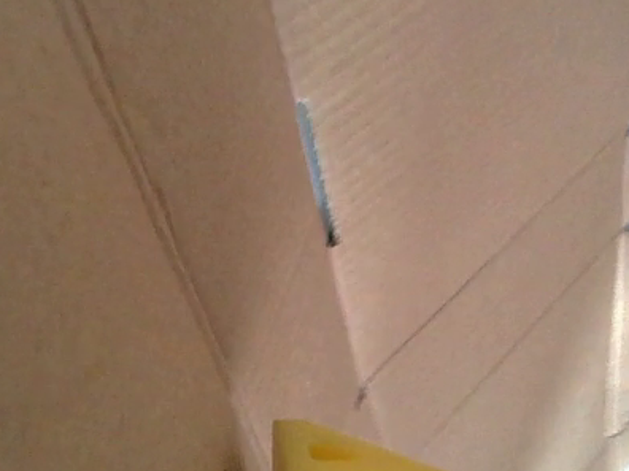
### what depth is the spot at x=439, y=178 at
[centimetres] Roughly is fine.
18 centimetres

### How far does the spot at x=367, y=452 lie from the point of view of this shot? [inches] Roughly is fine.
3 inches

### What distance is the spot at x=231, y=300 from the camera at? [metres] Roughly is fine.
0.14 metres

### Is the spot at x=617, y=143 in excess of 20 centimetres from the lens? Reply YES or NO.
YES

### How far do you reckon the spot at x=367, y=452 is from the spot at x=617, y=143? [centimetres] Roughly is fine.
21 centimetres

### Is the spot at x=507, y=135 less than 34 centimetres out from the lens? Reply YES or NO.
YES

